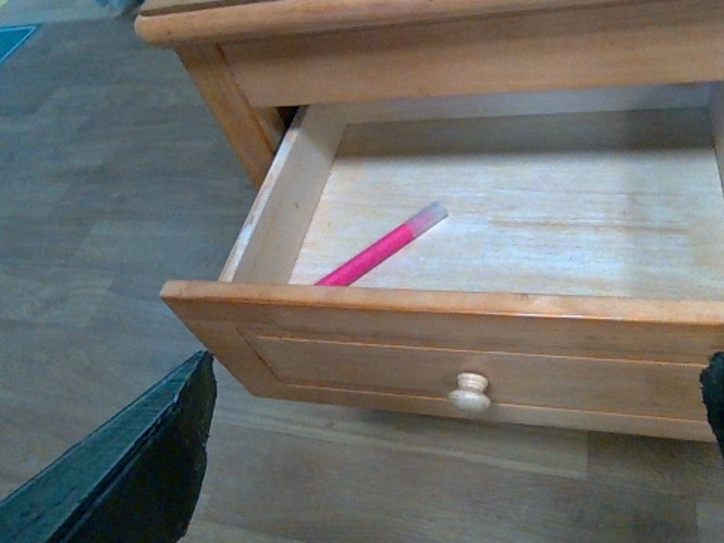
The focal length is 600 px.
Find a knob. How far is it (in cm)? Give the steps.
Location: (468, 398)
Edges: (469, 373), (469, 413)
Size in pixels = 413 - 373 = 40 px
Real size ≈ 2.3 cm
Depth = focal length * real size / size in pixels = 600 * 2.3 / 40 = 34.5 cm
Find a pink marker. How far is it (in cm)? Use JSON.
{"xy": [389, 244], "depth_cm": 46.5}
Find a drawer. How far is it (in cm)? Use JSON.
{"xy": [612, 249], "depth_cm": 42.6}
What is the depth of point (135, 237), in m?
1.031
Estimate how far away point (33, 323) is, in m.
0.955
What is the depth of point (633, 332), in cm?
28.2
